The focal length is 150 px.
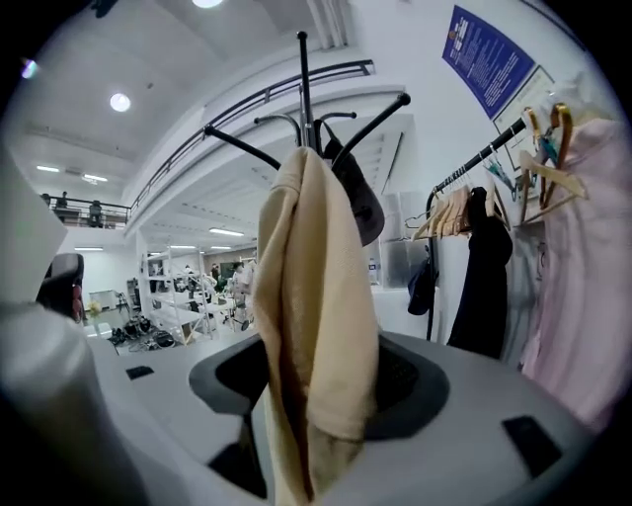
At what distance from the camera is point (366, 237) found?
32.2 centimetres

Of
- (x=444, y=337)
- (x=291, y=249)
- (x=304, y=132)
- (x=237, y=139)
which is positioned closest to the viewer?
(x=291, y=249)

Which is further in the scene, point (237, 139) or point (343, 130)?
point (343, 130)

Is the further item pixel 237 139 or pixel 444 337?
pixel 444 337

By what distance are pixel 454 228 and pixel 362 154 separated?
6.532ft

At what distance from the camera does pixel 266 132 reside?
1173mm

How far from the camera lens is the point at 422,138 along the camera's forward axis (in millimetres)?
813

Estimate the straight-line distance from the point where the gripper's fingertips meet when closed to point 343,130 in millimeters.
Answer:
1525

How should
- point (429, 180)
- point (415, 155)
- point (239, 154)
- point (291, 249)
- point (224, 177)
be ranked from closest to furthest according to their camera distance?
1. point (291, 249)
2. point (429, 180)
3. point (415, 155)
4. point (239, 154)
5. point (224, 177)

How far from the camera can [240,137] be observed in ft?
4.146

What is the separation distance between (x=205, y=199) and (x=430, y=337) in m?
3.764

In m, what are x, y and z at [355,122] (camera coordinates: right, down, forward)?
(0.331, -1.096, 0.982)

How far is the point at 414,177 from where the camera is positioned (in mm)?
1135

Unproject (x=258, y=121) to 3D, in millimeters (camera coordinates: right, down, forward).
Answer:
(-170, -390, 336)

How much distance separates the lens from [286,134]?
3.660 ft

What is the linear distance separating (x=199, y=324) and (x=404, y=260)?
12.165 feet

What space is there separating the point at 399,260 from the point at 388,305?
1.021 ft

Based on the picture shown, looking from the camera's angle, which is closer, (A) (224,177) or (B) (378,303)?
(B) (378,303)

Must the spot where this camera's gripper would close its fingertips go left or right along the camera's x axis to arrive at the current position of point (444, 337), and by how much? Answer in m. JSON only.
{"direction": "right", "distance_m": 0.839}

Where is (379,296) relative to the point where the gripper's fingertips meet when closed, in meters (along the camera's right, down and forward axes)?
(0.420, 0.228, 0.800)

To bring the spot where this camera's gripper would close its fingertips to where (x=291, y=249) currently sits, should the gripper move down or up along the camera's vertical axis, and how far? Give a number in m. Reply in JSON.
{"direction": "up", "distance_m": 0.056}

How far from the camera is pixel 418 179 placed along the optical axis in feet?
3.475

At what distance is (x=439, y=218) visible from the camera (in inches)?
14.78

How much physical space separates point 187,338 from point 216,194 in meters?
2.698

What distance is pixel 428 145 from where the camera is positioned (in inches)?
30.20

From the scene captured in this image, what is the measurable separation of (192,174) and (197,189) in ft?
0.722

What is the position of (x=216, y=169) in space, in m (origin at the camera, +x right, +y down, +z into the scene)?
(-1.126, -0.956, 1.376)
